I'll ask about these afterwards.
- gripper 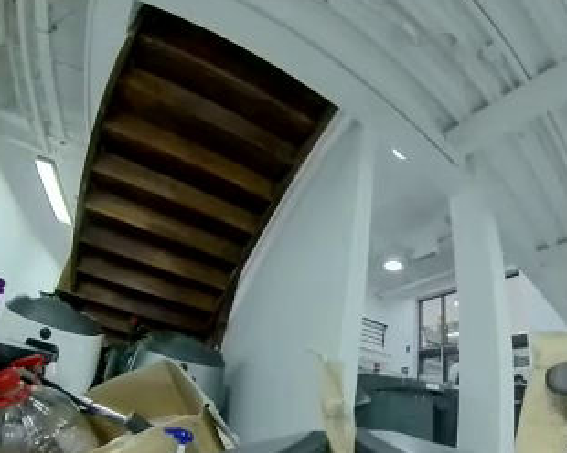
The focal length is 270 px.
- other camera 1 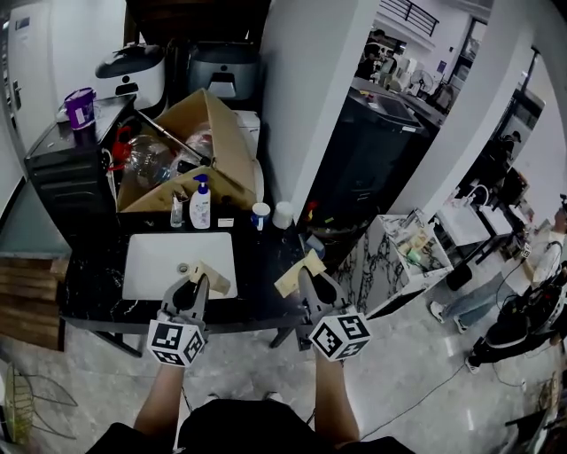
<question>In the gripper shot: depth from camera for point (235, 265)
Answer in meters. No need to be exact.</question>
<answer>2.1 m</answer>
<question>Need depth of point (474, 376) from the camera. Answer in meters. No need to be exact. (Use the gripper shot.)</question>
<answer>1.0 m</answer>
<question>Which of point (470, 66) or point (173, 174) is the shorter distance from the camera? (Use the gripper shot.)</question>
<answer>point (470, 66)</answer>
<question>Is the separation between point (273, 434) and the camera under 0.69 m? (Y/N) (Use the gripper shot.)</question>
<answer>N</answer>
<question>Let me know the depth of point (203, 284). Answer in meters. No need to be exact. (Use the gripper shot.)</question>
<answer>2.2 m</answer>
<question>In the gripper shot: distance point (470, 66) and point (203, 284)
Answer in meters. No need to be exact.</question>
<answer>2.3 m</answer>
